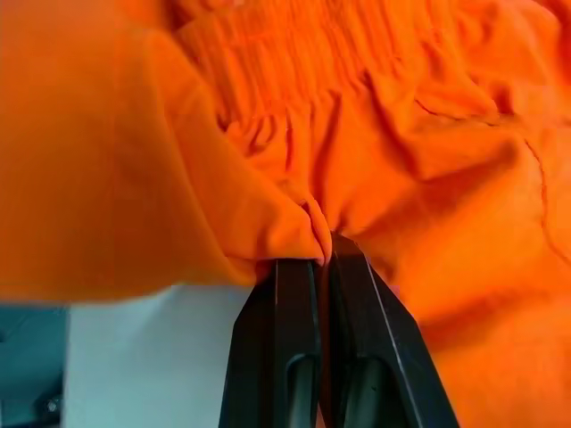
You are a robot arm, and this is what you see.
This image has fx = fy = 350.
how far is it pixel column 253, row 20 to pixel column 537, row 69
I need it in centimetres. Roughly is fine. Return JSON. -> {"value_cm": 10}
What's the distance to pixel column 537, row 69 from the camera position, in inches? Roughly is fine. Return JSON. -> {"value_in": 5}
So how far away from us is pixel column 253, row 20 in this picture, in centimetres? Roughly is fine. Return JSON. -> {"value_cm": 9}
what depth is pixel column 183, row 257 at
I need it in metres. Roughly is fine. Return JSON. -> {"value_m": 0.07}
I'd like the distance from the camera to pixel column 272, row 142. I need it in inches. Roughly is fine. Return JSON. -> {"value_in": 3}
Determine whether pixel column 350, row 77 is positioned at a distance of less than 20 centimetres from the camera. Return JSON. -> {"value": true}
